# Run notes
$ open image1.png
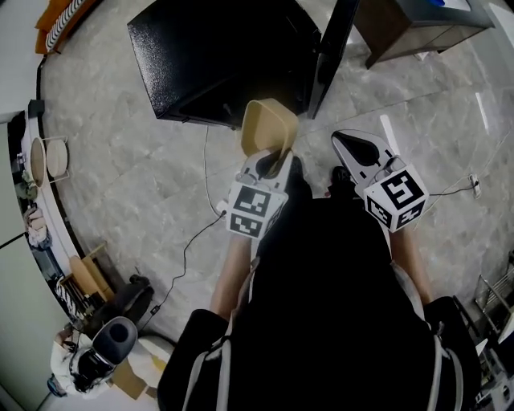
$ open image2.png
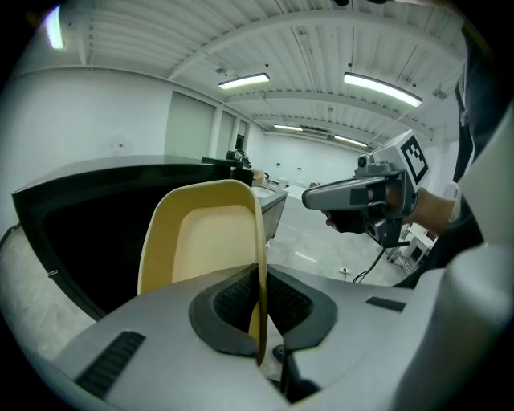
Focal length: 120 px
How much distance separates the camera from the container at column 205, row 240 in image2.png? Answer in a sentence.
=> In camera coordinates, the container at column 205, row 240 in image2.png has a depth of 0.14 meters.
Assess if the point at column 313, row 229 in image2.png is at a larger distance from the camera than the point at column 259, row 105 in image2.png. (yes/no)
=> no
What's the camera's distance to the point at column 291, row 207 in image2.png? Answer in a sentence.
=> In camera coordinates, the point at column 291, row 207 in image2.png has a depth of 2.19 meters.
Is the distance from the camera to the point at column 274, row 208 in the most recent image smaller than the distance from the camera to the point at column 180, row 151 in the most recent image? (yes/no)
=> yes
